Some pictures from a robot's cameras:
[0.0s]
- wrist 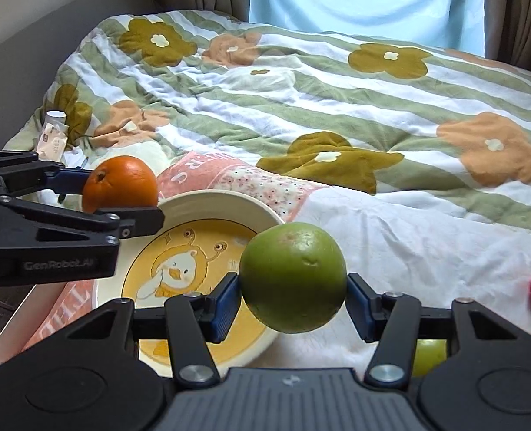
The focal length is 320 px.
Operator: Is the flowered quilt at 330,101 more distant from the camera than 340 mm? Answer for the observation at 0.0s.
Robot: yep
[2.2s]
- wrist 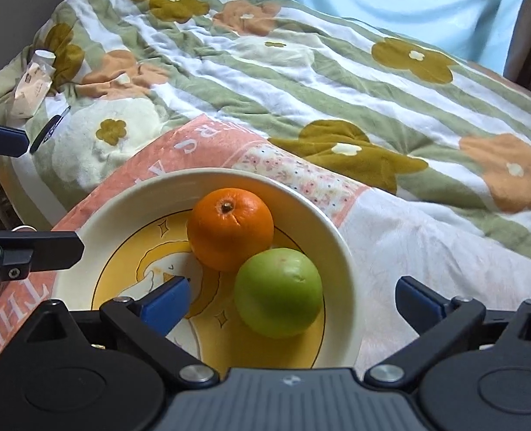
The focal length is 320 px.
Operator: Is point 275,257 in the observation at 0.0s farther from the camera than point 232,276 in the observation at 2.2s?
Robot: nope
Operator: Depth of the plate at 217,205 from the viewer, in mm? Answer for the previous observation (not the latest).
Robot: 337 mm
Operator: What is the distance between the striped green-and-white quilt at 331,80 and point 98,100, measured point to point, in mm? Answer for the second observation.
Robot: 569 mm
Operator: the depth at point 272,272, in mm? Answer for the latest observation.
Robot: 174 mm
